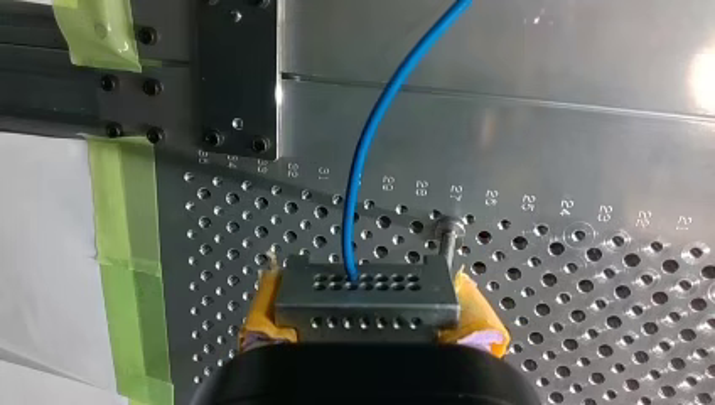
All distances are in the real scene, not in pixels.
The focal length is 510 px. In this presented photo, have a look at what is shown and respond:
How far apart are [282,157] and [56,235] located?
7.56 inches

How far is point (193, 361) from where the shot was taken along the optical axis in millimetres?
383

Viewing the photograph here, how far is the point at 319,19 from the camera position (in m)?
0.278

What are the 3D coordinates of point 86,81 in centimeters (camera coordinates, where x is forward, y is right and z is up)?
(32.4, -17.4, 8.6)

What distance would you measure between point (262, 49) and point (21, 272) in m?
0.272

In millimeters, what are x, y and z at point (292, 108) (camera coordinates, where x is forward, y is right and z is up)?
(298, -39, 63)

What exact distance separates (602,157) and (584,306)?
0.291 ft

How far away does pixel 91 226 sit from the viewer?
0.362 metres

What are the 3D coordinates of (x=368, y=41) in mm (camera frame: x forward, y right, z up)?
(276, 5, 95)

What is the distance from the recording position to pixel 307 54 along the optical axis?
286 millimetres

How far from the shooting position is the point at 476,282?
0.308 m

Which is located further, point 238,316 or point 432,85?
point 238,316

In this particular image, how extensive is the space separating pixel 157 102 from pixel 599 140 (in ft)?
0.844

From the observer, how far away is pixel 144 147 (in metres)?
0.330

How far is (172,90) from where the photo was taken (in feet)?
1.020

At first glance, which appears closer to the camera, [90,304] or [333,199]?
[333,199]

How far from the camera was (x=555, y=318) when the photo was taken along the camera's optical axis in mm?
305

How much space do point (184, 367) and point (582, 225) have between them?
0.976 ft

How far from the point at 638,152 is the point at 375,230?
0.489 feet

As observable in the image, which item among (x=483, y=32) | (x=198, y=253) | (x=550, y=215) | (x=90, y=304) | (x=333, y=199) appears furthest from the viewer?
(x=90, y=304)

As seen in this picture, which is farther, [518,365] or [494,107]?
[518,365]

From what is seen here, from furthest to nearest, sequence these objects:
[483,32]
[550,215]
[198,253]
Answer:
[198,253] → [550,215] → [483,32]

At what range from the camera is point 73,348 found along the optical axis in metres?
0.409
